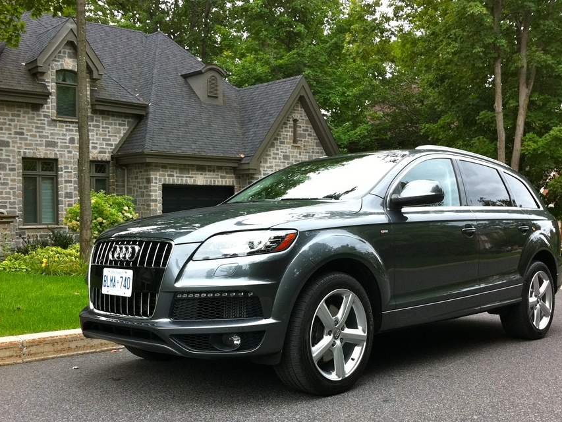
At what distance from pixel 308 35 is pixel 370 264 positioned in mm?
29506

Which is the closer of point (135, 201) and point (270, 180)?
point (270, 180)

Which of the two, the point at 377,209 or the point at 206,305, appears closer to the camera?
the point at 206,305

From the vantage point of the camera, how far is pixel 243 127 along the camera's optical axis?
23.2 meters

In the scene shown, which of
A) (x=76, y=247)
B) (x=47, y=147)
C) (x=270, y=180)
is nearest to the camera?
(x=270, y=180)

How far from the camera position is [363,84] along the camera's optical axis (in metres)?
31.4

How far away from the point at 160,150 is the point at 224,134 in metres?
3.20

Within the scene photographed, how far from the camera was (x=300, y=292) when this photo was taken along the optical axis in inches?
171

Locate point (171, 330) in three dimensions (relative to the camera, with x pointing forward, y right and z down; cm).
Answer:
(405, -68, 74)

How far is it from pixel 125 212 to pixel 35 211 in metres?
3.70

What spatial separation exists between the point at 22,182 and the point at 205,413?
1603 centimetres

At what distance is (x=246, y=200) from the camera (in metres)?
5.79

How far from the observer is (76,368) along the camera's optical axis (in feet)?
18.2

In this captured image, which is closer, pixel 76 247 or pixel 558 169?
pixel 76 247

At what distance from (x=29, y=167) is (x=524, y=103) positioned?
15.4m

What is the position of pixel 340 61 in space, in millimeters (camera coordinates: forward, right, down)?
(32954, 3061, -7614)

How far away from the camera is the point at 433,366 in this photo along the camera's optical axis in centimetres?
545

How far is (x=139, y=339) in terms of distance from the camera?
426 centimetres

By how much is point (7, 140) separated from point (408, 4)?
50.8ft

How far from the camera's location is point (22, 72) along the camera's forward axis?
61.3 ft

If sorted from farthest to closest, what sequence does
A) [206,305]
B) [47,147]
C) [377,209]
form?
[47,147] > [377,209] > [206,305]

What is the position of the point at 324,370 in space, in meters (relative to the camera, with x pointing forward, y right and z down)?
(4.53, 0.31, 1.11)

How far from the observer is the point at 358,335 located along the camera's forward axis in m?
4.61
